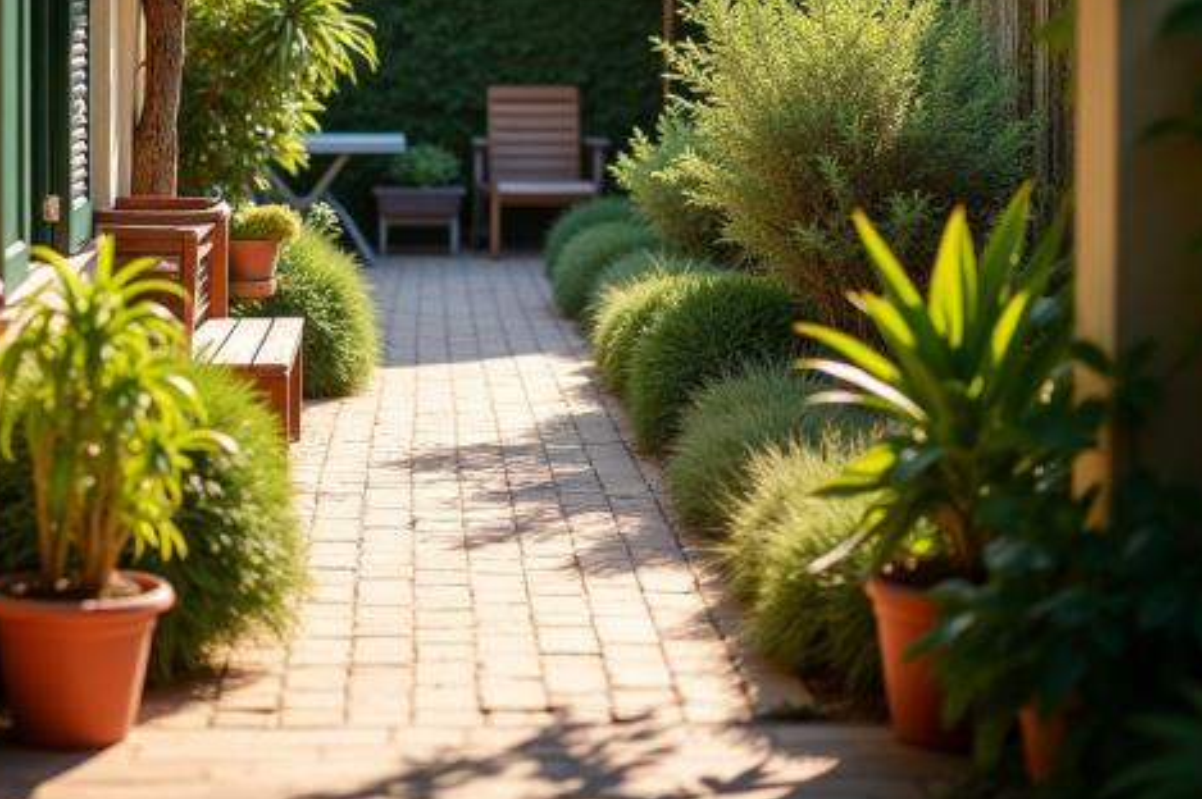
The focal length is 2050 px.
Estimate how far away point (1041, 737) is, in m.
3.738
